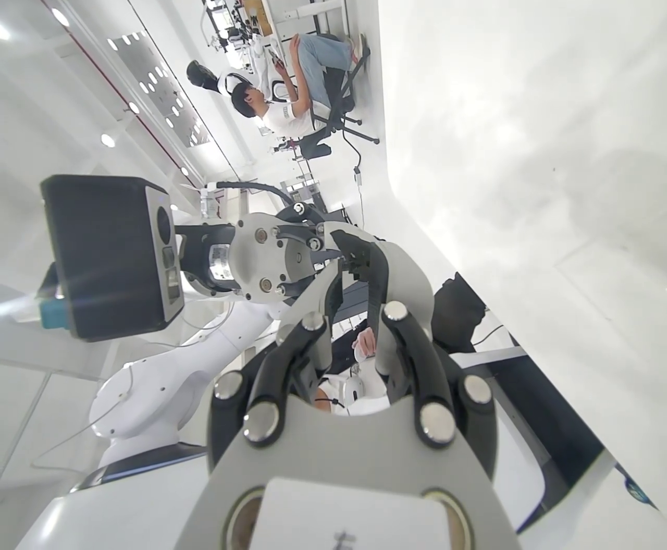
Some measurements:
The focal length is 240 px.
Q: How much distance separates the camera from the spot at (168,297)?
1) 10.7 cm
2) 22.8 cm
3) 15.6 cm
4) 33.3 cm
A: 1
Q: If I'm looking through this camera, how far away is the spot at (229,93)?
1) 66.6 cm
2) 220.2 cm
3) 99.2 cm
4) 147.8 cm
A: 2
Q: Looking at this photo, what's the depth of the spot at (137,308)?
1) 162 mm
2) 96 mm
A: 2
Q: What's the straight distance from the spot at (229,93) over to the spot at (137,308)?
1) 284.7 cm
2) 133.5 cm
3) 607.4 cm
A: 1
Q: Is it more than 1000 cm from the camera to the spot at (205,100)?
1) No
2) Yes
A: 1
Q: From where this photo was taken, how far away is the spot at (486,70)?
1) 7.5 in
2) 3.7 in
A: 1
